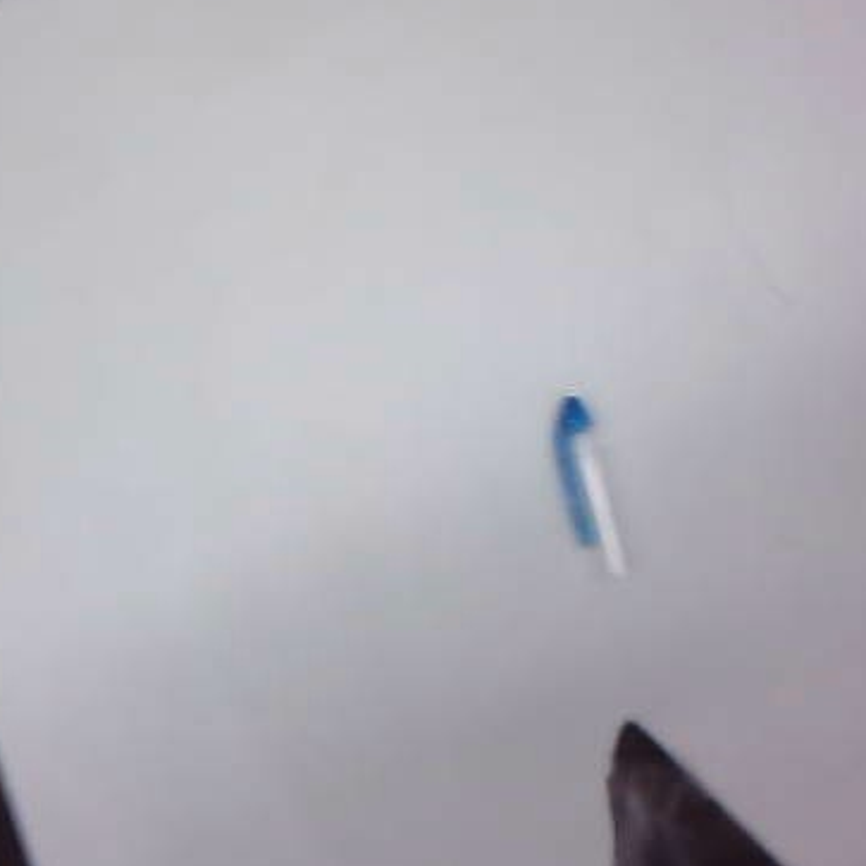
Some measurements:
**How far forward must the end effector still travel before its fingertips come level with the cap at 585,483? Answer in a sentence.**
The forward offset of the cap at 585,483 from the gripper's fingertips along the gripper's pointing direction is 24.9 cm.

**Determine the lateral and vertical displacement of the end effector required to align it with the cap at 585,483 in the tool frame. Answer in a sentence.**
To line the gripper up with the cap at 585,483 in its own frame, it should move 11.3 cm right and 15.8 cm down.

